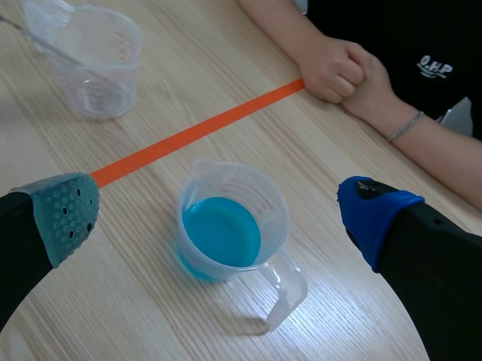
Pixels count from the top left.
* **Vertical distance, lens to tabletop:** 29 centimetres.
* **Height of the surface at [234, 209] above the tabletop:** 3 centimetres.
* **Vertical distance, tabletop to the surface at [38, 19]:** 7 centimetres.
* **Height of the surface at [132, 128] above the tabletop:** 0 centimetres.
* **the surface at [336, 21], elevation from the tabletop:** 5 centimetres.
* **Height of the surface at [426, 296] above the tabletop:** 23 centimetres.
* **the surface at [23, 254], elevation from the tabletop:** 20 centimetres.
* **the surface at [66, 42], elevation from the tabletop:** 5 centimetres.
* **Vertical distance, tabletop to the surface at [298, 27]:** 5 centimetres.
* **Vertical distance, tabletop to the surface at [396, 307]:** 0 centimetres.
